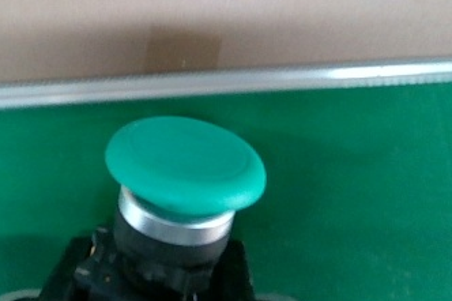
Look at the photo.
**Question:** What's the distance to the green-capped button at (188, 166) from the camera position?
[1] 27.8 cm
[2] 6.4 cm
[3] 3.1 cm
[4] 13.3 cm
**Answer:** 4

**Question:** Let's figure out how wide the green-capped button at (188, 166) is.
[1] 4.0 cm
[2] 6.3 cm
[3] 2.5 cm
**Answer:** 1

